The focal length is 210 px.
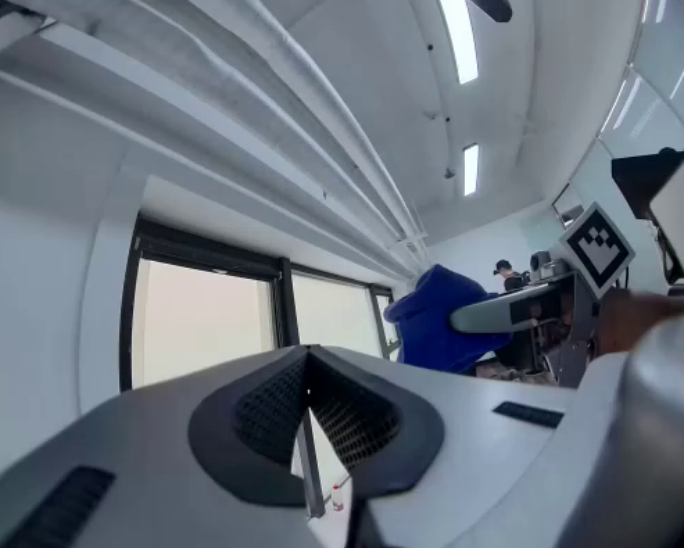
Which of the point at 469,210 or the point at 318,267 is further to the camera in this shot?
the point at 469,210

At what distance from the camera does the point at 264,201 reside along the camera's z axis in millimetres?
903

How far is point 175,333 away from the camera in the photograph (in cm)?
72.7

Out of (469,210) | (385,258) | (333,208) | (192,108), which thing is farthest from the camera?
(469,210)

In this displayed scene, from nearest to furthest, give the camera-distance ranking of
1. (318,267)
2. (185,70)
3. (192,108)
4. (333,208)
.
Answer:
1. (185,70)
2. (192,108)
3. (333,208)
4. (318,267)

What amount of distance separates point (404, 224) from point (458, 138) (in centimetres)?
187.6

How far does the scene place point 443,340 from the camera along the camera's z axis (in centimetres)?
19.4

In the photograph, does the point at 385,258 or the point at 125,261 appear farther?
the point at 385,258

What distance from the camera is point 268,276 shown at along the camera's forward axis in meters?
1.205

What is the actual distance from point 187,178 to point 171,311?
0.571 metres

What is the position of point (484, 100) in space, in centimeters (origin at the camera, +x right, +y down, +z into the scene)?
(183.8, -198.7, 182.9)

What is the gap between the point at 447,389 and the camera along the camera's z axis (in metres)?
0.068

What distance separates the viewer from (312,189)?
1.068 meters

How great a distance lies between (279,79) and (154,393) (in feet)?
2.739

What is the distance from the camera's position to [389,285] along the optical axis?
10.875 feet

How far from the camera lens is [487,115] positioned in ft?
6.770

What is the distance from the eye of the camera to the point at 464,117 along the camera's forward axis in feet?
6.776

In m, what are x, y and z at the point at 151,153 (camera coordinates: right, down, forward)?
(-0.603, -0.375, 0.435)

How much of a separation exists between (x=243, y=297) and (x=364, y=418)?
1.185 m

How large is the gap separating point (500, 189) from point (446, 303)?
5220 millimetres

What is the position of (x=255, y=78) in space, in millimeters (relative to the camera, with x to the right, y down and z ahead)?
(-255, -620, 456)

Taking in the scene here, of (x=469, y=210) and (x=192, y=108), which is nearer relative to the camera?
(x=192, y=108)

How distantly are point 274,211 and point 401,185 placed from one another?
2844 millimetres
